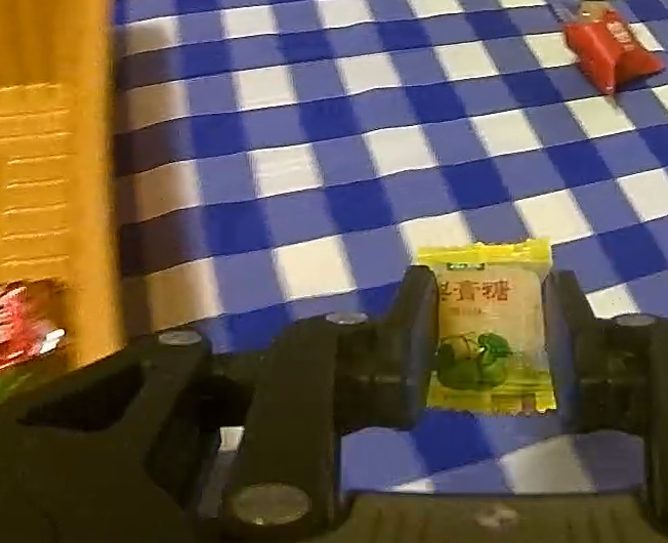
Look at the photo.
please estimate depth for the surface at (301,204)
Around 13.4 in.
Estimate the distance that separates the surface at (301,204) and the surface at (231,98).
Around 3.0 in.
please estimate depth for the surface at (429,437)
Around 10.9 in.
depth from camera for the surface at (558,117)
Around 14.8 in.
